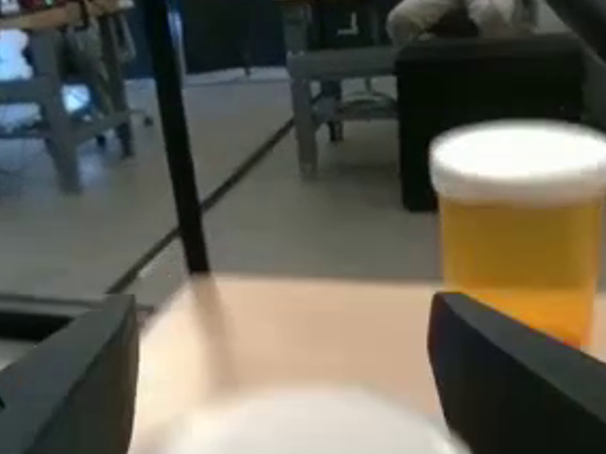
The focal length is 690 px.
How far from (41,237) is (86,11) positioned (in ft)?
3.349

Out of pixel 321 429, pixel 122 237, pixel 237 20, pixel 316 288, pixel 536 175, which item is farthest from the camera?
pixel 237 20

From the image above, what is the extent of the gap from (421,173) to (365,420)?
8.297 ft

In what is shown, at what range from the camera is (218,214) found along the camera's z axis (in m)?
2.815

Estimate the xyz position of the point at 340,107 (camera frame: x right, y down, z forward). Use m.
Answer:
(0.155, -0.524, 3.079)

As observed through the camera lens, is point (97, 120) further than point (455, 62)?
Yes

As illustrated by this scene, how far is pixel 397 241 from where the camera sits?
2409 millimetres

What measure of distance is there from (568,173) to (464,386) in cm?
9.2

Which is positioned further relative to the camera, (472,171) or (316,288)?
(316,288)

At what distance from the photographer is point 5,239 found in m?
2.706

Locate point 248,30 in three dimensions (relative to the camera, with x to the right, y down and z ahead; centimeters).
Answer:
(-32.1, -113.3, 399.3)

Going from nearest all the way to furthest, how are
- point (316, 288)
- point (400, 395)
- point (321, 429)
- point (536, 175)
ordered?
point (321, 429)
point (536, 175)
point (400, 395)
point (316, 288)

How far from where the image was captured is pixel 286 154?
11.352 ft

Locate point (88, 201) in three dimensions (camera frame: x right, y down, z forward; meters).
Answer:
(-0.960, -0.115, 3.036)

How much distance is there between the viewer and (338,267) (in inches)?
89.78

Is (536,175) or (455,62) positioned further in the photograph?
(455,62)

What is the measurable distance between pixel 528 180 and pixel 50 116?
10.136ft

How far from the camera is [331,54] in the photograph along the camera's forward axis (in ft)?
9.056

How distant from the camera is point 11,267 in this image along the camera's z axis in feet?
8.042

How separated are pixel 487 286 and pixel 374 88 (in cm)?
301.3

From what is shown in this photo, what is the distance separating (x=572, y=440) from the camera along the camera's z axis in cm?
7.4

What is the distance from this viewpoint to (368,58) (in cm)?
272.0

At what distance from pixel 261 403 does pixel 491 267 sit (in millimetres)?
116
